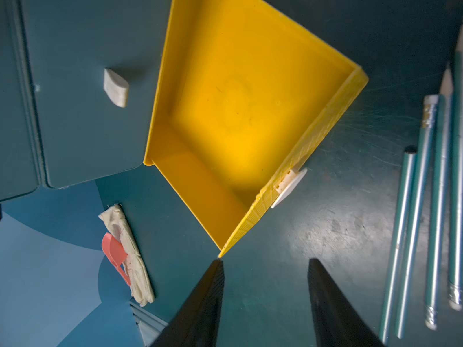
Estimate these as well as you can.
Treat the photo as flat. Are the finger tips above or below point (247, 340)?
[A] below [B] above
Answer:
[B] above
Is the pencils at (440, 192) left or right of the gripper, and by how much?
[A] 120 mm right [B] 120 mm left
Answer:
[A] 120 mm right
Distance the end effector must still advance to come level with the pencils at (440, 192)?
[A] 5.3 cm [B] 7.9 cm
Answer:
[A] 5.3 cm
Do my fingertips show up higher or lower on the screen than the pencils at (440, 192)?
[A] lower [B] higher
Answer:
[A] lower
